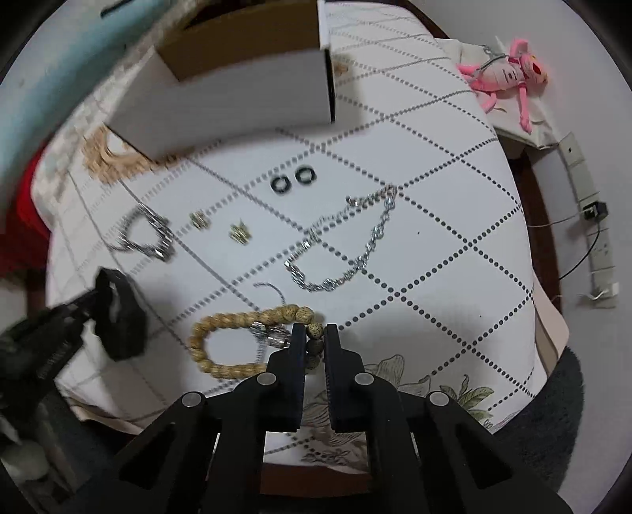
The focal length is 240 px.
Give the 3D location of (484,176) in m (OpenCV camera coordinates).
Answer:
(0.132, -0.071, 0.145)

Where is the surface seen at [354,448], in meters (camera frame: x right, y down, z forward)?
(0.026, 0.114, 0.122)

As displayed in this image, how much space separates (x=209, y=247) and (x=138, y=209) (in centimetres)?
9.6

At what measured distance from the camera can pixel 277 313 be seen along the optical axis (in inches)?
5.53

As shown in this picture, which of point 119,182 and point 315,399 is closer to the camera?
point 315,399

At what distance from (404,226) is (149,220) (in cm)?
20.0

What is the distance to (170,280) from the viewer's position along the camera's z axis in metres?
0.16

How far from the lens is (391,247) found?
0.480 feet

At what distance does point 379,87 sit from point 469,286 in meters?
0.18

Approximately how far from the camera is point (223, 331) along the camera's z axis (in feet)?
0.49

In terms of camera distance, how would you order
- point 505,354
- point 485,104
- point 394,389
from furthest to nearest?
point 485,104 → point 505,354 → point 394,389

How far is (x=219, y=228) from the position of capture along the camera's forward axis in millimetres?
161

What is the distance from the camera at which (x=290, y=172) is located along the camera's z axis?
0.530ft

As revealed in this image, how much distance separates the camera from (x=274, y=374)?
0.269ft

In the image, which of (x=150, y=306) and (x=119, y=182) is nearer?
(x=150, y=306)

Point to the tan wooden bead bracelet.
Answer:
[237,320]

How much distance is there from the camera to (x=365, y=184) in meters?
0.15

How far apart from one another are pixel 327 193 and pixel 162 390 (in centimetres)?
19.4
